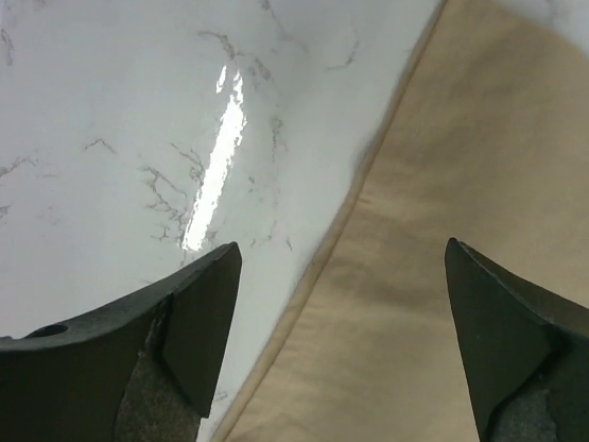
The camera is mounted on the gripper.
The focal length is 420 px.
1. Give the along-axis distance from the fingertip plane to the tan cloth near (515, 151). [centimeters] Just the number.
9.3
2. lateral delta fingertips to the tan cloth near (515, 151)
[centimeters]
right: 10.0
